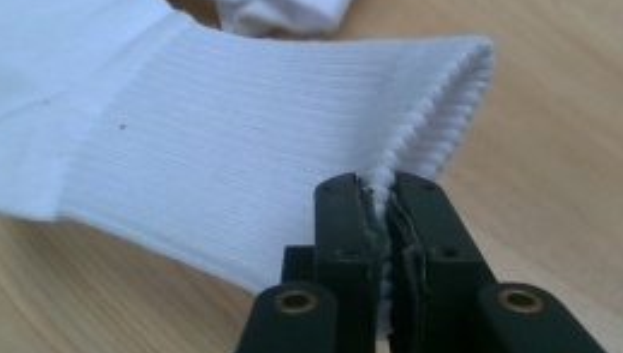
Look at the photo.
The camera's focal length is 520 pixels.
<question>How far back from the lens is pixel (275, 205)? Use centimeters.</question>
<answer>11.4</answer>
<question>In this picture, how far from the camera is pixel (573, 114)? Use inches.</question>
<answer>7.3</answer>
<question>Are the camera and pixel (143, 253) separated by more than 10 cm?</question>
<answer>yes</answer>
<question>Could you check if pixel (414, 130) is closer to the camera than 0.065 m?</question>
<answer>no</answer>
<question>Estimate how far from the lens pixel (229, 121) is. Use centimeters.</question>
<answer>14.0</answer>
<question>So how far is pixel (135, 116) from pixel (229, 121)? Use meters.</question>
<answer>0.034</answer>
